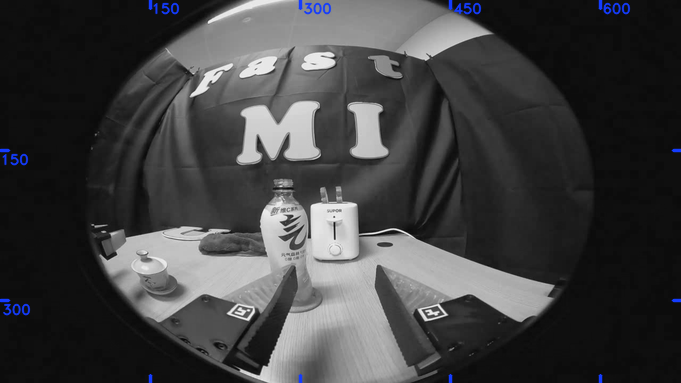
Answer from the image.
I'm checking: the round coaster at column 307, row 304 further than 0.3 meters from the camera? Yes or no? No
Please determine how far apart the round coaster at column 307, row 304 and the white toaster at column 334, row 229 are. Approx. 0.238 meters
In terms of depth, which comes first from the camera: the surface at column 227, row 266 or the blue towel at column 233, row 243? The surface at column 227, row 266
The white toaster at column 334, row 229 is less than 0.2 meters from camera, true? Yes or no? No
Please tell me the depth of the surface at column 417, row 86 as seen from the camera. Approx. 0.705 meters
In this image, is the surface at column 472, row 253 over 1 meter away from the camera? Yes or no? No
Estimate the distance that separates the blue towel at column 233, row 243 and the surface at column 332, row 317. Approx. 0.397 meters
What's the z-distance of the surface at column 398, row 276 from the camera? Approx. 0.116 meters
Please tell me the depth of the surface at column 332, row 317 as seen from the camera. Approx. 0.189 meters
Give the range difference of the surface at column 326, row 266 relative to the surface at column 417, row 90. Approx. -0.300 meters
